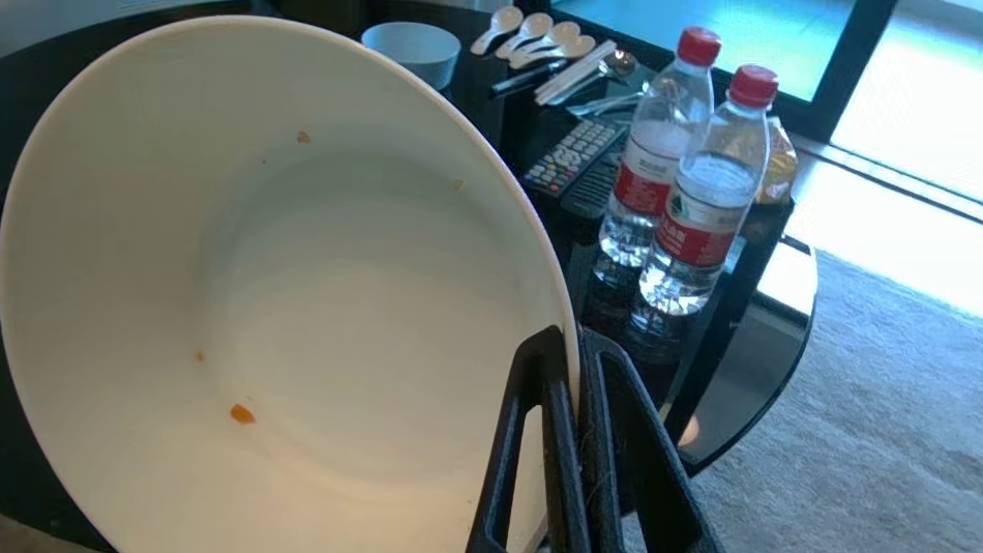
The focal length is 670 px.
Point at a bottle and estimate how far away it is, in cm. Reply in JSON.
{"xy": [723, 165], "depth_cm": 49.8}
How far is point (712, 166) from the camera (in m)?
0.502
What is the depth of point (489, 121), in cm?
80.8
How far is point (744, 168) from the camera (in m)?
0.494
